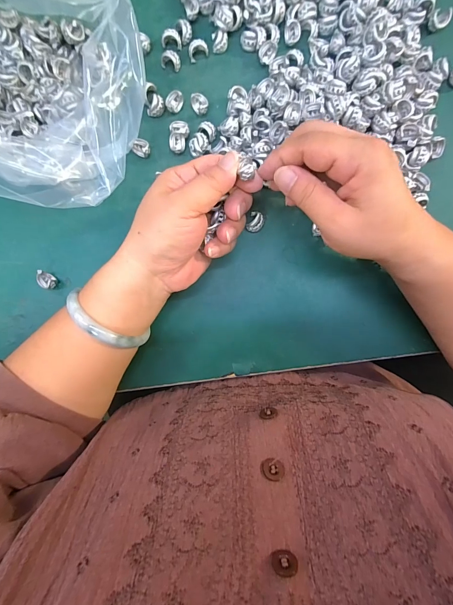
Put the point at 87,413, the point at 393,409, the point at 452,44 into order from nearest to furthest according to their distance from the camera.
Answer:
the point at 393,409
the point at 87,413
the point at 452,44

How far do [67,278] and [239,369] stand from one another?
18.6 centimetres

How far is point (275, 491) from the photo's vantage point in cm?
17.3

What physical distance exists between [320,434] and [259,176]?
0.590ft

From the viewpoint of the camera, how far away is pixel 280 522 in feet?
0.53

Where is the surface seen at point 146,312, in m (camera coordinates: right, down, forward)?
(-0.061, 0.008, 0.229)

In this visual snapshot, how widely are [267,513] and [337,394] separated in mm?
106

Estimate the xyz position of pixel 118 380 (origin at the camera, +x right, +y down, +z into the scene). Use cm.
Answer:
(-9.4, 6.8, 26.1)

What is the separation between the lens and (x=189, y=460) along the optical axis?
0.604ft

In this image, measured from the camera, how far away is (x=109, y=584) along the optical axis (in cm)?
13.7

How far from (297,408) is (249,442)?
44 mm

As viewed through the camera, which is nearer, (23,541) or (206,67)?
(23,541)

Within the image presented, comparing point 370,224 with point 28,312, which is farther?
point 28,312

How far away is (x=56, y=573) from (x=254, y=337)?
197mm

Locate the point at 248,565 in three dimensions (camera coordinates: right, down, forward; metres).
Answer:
(0.011, 0.128, 0.146)

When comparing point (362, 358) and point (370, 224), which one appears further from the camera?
point (362, 358)

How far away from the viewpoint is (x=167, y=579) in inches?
5.46

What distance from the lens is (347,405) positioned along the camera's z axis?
21.4cm

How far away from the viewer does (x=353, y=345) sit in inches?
10.72

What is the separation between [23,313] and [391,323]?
34.6 cm

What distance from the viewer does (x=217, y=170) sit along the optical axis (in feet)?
0.66

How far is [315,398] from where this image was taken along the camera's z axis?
0.749 ft

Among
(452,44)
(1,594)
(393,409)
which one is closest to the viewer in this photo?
(1,594)
